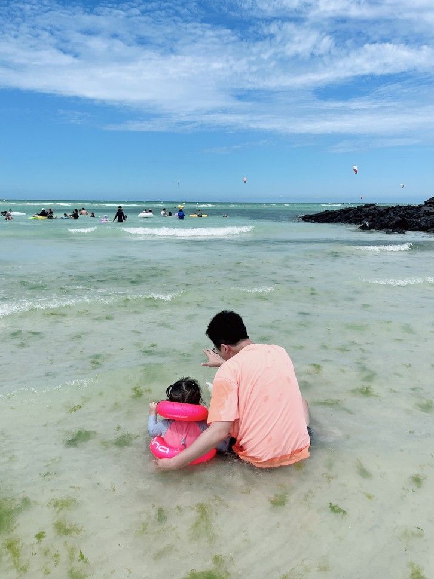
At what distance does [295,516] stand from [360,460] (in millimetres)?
961

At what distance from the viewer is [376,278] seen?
12.2 metres

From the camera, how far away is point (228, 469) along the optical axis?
3.43 meters

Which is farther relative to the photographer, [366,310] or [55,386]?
[366,310]

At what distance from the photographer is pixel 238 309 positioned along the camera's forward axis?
8.71m

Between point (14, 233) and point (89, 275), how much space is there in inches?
703

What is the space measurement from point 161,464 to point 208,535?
71cm

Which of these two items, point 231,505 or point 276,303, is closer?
point 231,505

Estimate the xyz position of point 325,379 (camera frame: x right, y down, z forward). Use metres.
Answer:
(1.39, 1.15, 5.34)

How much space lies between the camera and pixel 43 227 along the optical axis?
32671 mm

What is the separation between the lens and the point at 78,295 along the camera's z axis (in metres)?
9.71

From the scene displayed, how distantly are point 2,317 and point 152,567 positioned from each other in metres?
6.46

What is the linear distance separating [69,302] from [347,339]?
5.78 meters

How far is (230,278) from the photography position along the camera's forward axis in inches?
478

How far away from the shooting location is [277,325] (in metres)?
7.62

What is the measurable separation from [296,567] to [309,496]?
65 cm

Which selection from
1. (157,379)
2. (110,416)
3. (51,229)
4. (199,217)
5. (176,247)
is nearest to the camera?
(110,416)

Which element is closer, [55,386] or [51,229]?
[55,386]

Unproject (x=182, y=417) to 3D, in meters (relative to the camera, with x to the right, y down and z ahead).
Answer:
(-0.29, 1.05, 3.41)

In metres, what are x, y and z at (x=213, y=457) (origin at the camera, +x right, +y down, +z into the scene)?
(-0.03, 1.45, 3.58)

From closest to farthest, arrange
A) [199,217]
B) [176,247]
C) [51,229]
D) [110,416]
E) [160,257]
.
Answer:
[110,416], [160,257], [176,247], [51,229], [199,217]

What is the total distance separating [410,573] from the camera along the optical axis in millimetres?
2533

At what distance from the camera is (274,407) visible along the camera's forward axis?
3.21m
